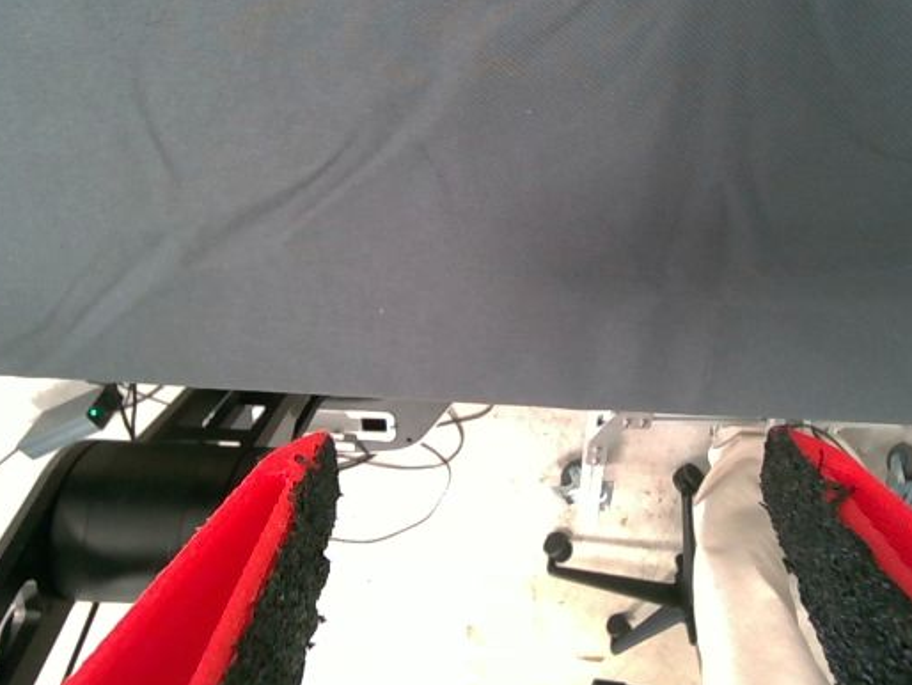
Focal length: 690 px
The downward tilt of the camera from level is 52°.
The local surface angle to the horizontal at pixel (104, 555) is 31°.
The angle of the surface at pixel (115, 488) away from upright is 11°.
